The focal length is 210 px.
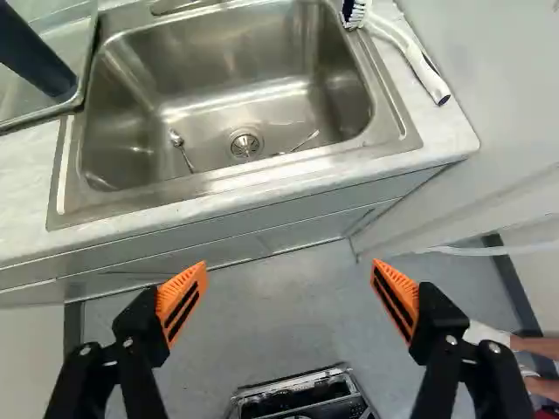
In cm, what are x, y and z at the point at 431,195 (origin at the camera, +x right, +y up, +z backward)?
(32.8, 4.8, -47.2)

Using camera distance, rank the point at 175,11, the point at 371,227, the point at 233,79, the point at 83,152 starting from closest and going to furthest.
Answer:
the point at 83,152 → the point at 175,11 → the point at 233,79 → the point at 371,227

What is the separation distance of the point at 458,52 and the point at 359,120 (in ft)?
0.594

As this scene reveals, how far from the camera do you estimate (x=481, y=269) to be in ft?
3.700

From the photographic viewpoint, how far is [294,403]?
910 mm

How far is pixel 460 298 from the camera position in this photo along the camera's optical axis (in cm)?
109.0

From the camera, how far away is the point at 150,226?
13.09 inches

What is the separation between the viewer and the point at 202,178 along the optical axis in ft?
1.120

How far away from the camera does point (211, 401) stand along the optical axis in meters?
0.999

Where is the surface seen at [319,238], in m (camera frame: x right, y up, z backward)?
(0.150, -0.102, -0.988)

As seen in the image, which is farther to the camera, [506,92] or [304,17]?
[304,17]

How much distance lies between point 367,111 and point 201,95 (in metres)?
0.496

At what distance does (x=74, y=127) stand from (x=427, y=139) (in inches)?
25.03

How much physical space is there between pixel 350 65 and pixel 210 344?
127.6 centimetres

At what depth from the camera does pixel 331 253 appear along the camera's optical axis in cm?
118.0

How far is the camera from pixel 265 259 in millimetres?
1181

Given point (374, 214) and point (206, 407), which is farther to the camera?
point (206, 407)

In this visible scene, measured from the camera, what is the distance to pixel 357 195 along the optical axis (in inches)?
16.79

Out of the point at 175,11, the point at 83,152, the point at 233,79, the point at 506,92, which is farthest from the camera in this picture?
the point at 233,79

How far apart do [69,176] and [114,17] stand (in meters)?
0.417

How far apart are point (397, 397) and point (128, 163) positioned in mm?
1421

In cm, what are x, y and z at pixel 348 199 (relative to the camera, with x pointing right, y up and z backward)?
(12.8, 3.7, -43.6)

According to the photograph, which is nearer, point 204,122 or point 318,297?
point 204,122
